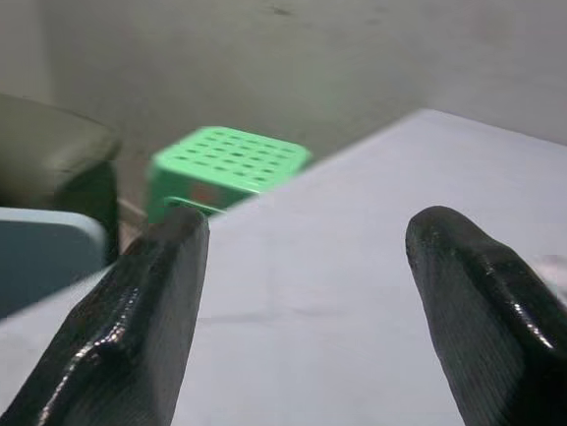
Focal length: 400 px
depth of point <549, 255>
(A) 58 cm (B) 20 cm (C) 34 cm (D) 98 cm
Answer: C
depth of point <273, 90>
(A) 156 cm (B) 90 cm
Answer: B
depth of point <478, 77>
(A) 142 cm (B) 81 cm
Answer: B
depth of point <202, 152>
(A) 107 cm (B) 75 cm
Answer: B
